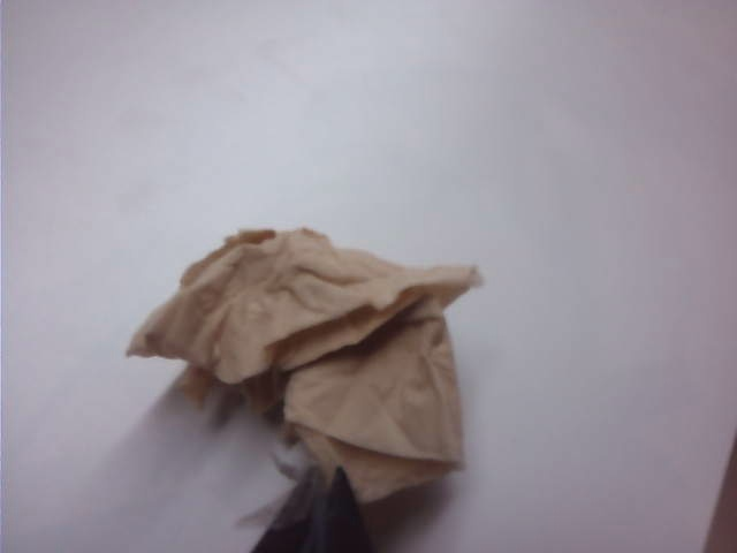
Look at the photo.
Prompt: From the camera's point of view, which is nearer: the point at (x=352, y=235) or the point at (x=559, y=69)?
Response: the point at (x=352, y=235)

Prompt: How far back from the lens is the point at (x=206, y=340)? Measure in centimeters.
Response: 10.3 centimetres

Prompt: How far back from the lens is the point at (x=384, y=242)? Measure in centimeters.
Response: 16.1 centimetres

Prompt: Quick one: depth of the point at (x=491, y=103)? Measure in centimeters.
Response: 20.1 centimetres

